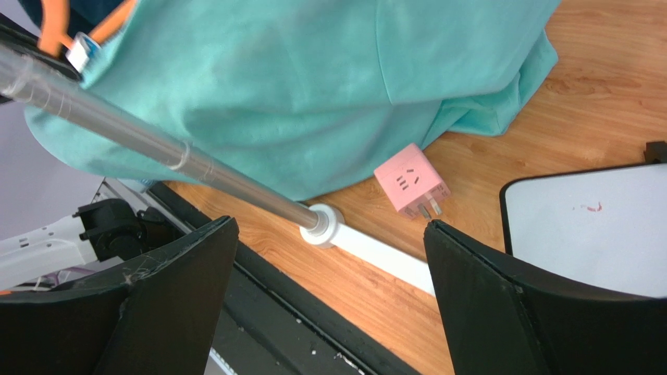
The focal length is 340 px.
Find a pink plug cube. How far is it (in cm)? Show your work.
Location: (413, 185)
Opposite edges: (392, 203), (435, 171)
Size in the image = sqrt((435 - 392)^2 + (203 - 171)^2) = 54 px
Physical size ≈ 5.8 cm
Distance from the camera = focal length * physical size / size in the image = 340 * 5.8 / 54 = 36.5 cm
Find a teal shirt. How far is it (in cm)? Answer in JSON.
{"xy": [299, 85], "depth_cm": 27.6}
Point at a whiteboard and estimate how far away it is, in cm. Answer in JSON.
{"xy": [584, 219], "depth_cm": 28.4}
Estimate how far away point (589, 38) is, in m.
0.376
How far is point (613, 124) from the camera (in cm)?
34.5
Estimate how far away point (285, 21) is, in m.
0.236
